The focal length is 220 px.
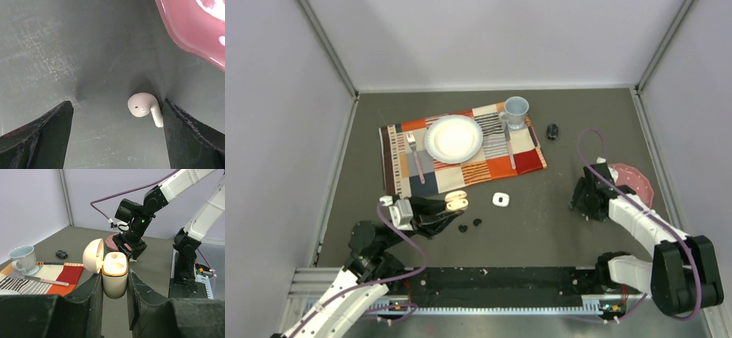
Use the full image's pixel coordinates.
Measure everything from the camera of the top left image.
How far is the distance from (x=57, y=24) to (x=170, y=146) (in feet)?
0.32

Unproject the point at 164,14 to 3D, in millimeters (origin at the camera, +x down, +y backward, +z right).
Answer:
(-32, -98, 24)

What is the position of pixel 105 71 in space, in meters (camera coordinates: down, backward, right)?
(-0.009, -0.144, -0.004)

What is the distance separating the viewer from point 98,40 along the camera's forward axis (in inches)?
5.31

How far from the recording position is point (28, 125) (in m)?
0.10

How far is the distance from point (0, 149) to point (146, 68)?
0.09 metres

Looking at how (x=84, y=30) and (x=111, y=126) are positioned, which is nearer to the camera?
(x=84, y=30)

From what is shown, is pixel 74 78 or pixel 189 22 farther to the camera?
pixel 74 78

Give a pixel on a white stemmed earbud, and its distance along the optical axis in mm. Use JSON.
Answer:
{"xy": [144, 106], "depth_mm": 142}

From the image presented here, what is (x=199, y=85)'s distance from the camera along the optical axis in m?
0.14

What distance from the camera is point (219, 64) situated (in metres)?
0.11

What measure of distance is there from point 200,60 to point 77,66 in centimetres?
7.7

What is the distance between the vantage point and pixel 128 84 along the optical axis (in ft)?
0.48

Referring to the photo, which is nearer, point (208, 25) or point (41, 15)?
point (208, 25)

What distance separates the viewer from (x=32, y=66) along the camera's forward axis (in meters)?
0.15

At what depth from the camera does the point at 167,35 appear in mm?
127

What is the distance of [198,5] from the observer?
10.6 centimetres

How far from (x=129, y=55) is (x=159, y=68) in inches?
0.82
